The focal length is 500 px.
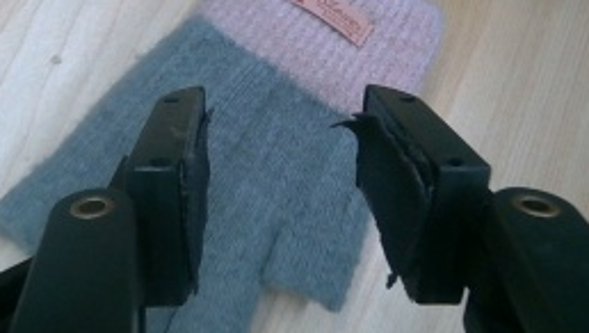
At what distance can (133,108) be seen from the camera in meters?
0.177

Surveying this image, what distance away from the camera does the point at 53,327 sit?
0.170 feet

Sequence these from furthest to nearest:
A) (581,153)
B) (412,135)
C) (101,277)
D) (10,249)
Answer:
(581,153), (10,249), (412,135), (101,277)

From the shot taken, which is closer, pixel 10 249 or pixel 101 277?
pixel 101 277

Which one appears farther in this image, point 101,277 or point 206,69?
point 206,69

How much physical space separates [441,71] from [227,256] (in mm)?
125

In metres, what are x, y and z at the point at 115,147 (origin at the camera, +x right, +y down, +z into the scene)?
(-0.065, -0.007, 0.174)

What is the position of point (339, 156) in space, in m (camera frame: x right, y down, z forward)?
(0.016, -0.004, 0.182)

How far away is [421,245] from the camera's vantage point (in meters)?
0.087

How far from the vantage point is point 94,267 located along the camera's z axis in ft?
0.198

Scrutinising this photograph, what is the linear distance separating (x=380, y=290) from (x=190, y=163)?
0.129 metres

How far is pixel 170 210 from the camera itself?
0.077 meters

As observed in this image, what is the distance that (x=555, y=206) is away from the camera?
78 millimetres

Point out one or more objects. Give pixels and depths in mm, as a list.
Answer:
- glove [316, 35]: 171 mm

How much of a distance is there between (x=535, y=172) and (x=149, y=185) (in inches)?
7.46

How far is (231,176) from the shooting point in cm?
17.2

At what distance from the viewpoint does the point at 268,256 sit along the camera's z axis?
0.560 feet

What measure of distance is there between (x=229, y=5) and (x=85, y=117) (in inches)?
2.72
